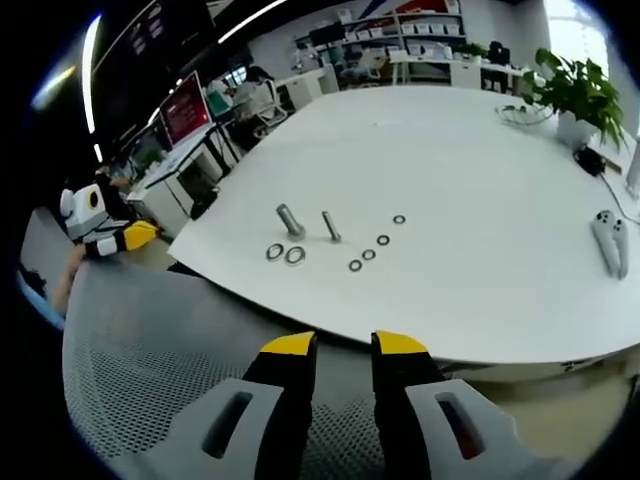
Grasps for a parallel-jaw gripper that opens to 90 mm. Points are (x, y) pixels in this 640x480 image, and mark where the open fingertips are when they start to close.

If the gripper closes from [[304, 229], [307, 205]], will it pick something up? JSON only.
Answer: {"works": false, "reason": "misses"}

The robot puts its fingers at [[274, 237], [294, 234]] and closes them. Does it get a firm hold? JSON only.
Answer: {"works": false, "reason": "misses"}

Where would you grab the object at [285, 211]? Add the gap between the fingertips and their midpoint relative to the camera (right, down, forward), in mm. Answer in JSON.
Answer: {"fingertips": [[286, 233], [292, 209]], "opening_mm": 55, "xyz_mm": [-73, -31, 342]}

